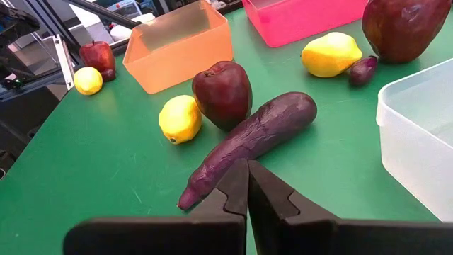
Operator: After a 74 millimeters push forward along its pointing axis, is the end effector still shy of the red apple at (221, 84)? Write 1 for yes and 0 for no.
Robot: 1
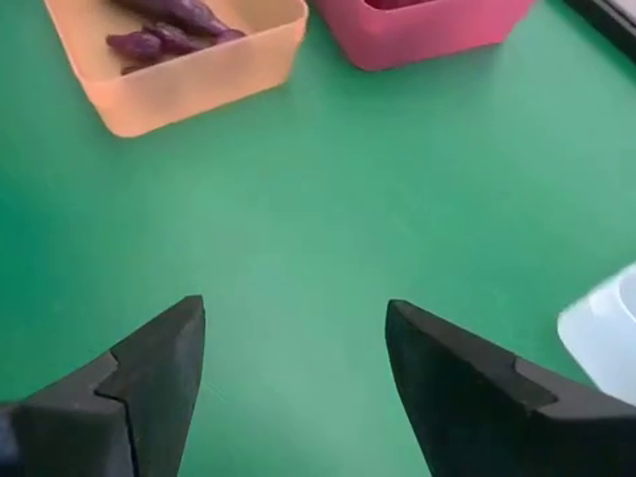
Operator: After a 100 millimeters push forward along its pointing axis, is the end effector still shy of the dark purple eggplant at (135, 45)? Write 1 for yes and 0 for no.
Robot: 1
